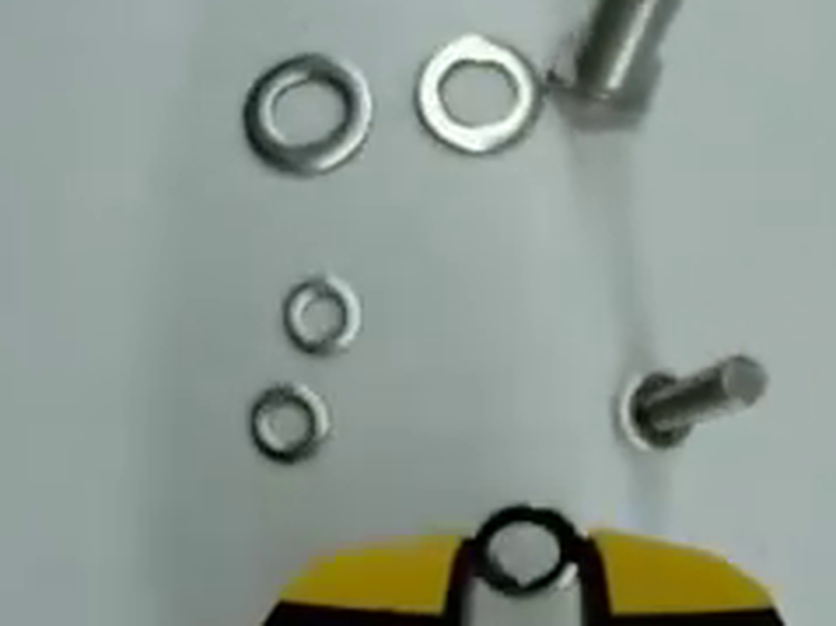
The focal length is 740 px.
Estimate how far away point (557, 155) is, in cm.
20.2
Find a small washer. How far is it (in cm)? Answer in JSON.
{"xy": [292, 400], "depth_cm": 17.1}
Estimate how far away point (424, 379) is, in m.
0.177
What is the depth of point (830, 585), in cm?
16.6
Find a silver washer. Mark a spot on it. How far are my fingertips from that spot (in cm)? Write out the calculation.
Where the fingertips would meet: at (523, 551), depth ~ 12.5 cm
Silver washer: at (470, 50), depth ~ 21.0 cm
Ahead = object depth - fingertip depth = 21.0 - 12.5 = 8.5 cm
Right of the fingertips ~ -1.3 cm
Down from the fingertips ~ -10.8 cm
Straight-line distance = sqrt(ahead**2 + right**2 + down**2) = sqrt(8.5**2 + (-1.3)**2 + (-10.8)**2) = 13.8 cm
